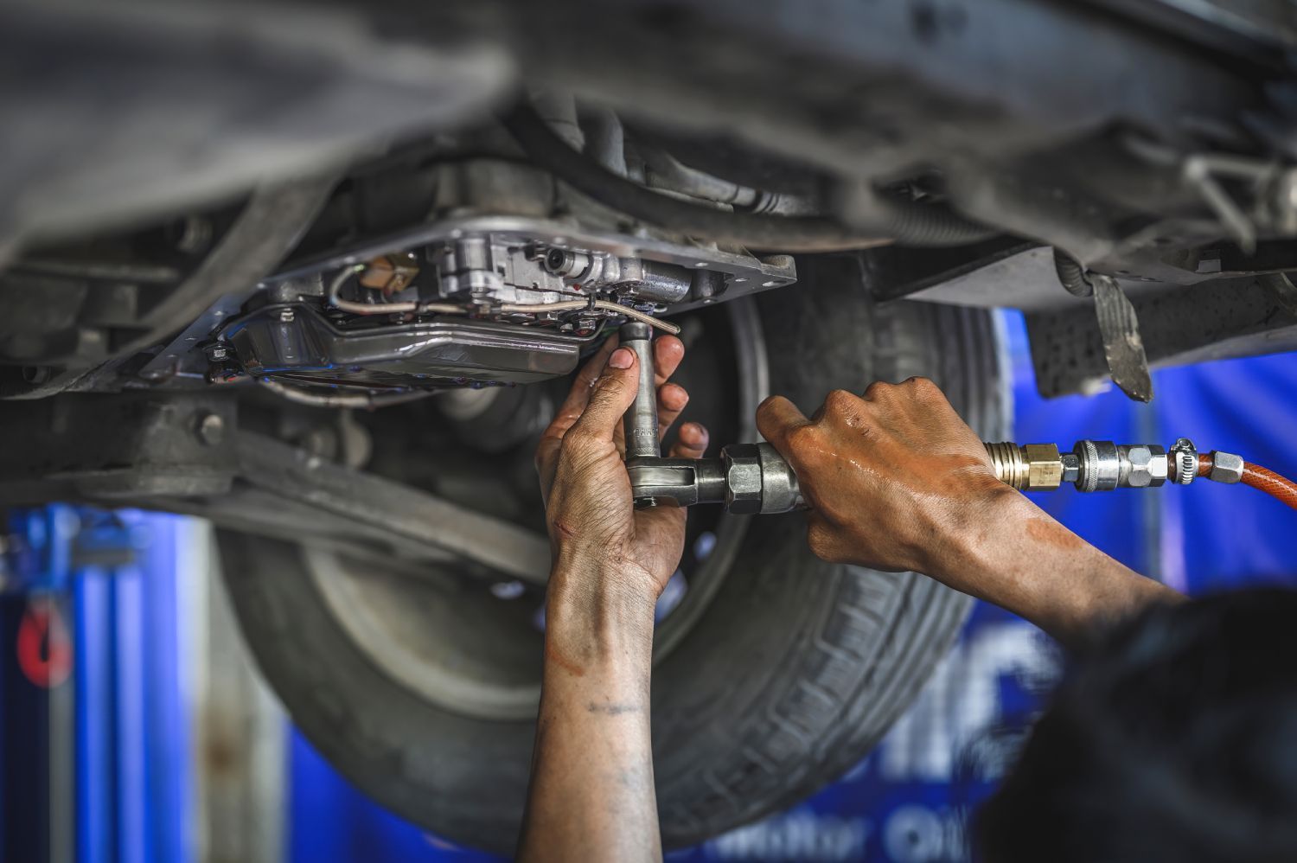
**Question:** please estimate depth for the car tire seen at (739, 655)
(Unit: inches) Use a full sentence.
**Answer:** The z-distance from the camera to the car tire seen at (739, 655) is 55.8 inches.

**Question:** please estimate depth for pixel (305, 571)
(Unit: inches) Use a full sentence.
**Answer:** The z-distance from the camera to pixel (305, 571) is 68.0 inches.

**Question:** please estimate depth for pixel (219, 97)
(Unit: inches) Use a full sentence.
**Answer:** The z-distance from the camera to pixel (219, 97) is 28.5 inches.

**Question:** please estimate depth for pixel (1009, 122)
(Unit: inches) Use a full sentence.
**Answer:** The z-distance from the camera to pixel (1009, 122) is 32.5 inches.

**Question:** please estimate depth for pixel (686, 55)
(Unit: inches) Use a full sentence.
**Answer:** The z-distance from the camera to pixel (686, 55) is 30.5 inches.

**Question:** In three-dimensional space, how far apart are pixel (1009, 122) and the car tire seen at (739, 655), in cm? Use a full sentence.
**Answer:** Pixel (1009, 122) and the car tire seen at (739, 655) are 69.9 centimeters apart.

